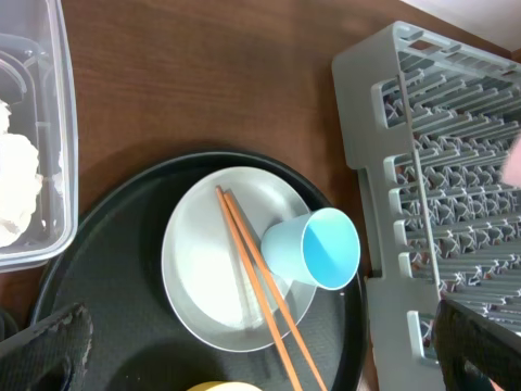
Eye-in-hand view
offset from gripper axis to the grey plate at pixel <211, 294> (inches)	left by 2.1 and down by 6.8
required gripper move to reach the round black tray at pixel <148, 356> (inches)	left by 4.2, down by 7.8 and forward by 5.9
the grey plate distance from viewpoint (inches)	13.9
